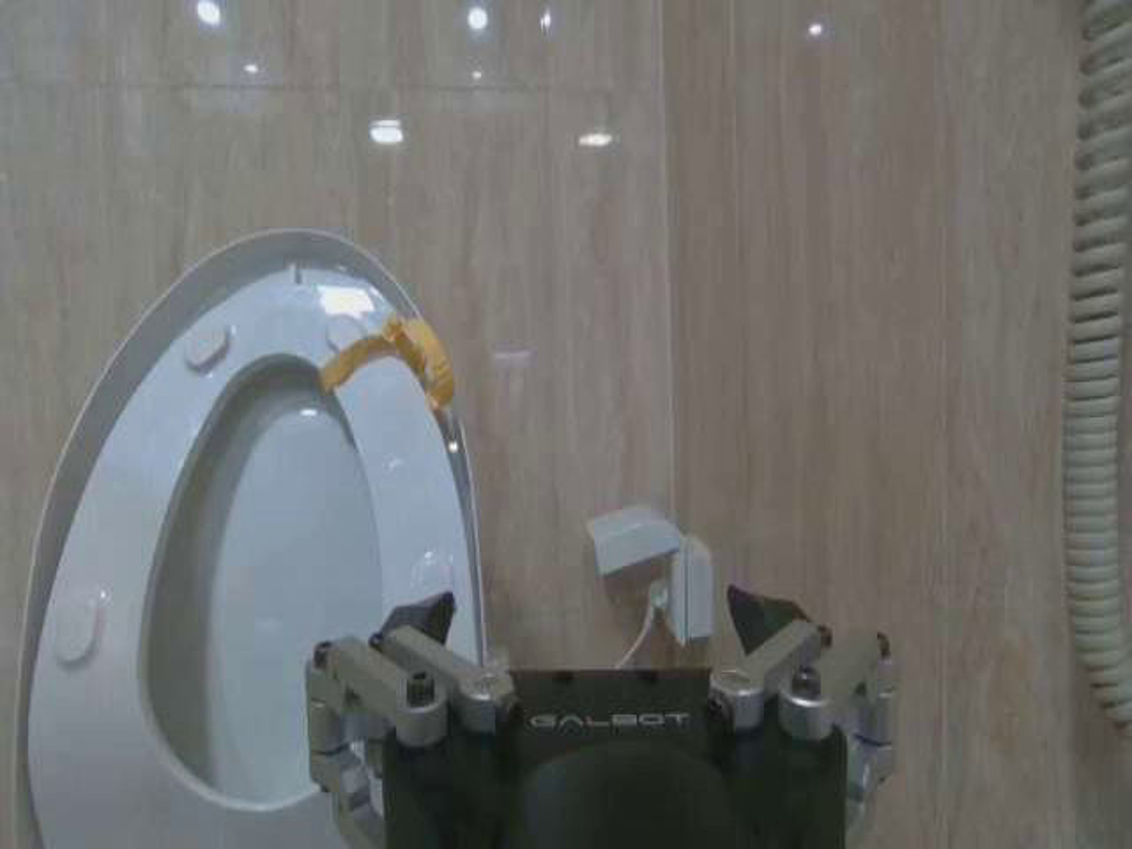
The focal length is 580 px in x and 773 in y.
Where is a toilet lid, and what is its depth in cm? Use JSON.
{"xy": [241, 513], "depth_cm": 56.4}
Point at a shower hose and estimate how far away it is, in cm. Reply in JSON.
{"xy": [1102, 190], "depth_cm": 25.7}
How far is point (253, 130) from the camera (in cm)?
81.4
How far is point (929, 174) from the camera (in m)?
0.376
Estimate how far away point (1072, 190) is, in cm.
28.6
